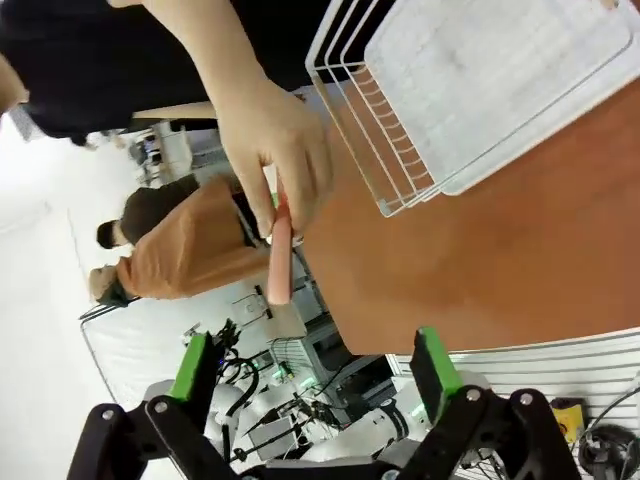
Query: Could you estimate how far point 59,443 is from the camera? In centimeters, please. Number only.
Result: 337.4
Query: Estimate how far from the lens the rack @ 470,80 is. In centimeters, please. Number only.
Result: 46.0
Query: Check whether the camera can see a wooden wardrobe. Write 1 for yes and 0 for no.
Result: 0
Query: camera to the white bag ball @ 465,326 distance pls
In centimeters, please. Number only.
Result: Not in view
